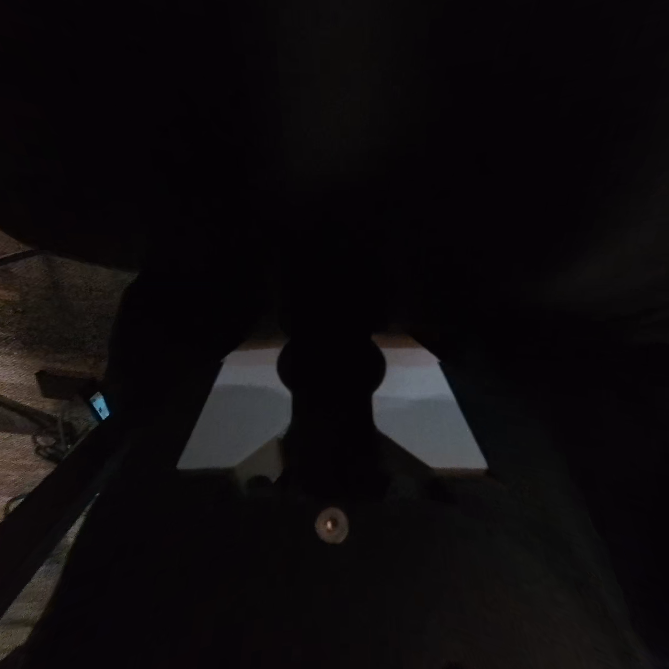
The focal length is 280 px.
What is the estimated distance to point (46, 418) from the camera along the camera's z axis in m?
0.82

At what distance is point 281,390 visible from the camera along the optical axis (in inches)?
3.27

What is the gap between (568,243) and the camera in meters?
0.09

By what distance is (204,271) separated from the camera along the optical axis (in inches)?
4.25

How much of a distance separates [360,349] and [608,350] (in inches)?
4.43

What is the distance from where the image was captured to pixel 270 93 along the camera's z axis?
63 millimetres

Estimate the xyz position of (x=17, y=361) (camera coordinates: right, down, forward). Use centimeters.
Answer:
(-83.6, 7.1, 74.2)

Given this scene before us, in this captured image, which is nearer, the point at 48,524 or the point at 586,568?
the point at 586,568

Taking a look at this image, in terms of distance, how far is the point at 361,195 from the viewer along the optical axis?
80 millimetres

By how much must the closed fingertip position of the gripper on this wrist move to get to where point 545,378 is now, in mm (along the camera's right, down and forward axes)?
(97, 35, -24)

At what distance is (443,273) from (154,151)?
0.309 feet

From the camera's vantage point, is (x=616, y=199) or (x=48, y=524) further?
(x=48, y=524)

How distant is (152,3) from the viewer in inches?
2.06

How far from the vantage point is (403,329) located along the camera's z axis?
0.11 metres

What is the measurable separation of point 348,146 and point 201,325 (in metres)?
0.10

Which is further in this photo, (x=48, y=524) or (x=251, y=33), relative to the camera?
(x=48, y=524)

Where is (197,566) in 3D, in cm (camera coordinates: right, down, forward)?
(-2.2, 3.7, 4.5)

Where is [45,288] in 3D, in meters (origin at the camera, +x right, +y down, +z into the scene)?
(-0.673, -0.108, 0.654)

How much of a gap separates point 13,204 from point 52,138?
0.086ft

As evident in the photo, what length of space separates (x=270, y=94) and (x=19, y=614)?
2.01 meters

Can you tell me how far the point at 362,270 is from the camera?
102 mm

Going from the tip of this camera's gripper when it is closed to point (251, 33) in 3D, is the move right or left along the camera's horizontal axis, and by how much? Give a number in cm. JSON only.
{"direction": "left", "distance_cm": 1.6}

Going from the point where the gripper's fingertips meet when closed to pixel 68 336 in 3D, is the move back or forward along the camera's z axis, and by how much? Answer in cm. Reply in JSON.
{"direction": "forward", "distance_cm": 55.7}

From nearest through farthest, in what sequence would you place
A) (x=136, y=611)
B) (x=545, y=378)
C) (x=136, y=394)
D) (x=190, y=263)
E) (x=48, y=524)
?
(x=136, y=611), (x=190, y=263), (x=545, y=378), (x=136, y=394), (x=48, y=524)

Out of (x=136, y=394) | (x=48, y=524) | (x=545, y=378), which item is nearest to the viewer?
(x=545, y=378)

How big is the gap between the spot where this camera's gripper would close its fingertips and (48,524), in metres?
0.67

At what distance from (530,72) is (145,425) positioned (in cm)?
21.6
